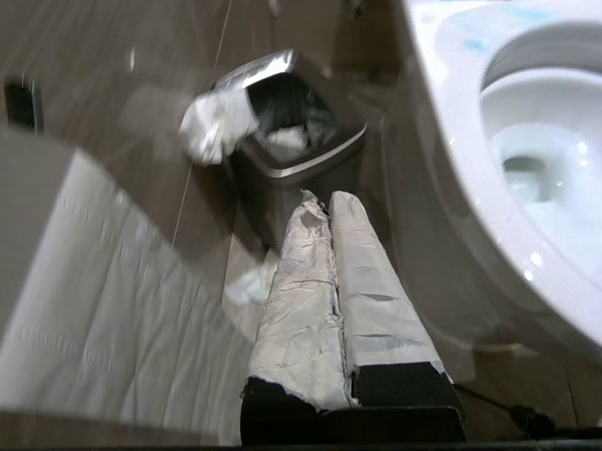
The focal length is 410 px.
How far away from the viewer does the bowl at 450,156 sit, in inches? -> 16.0 in
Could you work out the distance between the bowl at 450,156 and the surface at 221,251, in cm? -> 46.7 cm
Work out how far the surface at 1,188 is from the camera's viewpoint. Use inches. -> 5.9 in
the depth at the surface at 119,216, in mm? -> 197 mm
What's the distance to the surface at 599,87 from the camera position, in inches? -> 21.2 in
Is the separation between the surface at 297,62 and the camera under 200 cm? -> Yes
